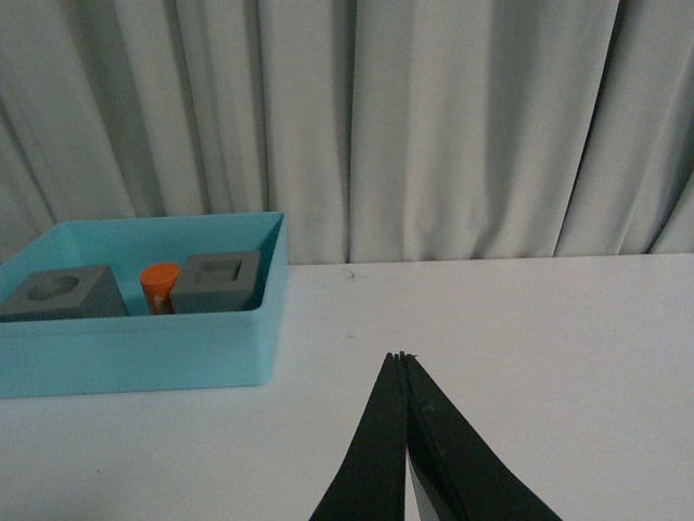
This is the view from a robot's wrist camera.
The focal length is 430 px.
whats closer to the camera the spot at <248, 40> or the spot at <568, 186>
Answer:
spot at <248, 40>
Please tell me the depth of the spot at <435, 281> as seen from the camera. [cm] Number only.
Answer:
64.0
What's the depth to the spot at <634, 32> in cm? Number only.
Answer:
49.3
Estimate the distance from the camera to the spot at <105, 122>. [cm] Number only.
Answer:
56.9
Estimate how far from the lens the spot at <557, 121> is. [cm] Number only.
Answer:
55.4
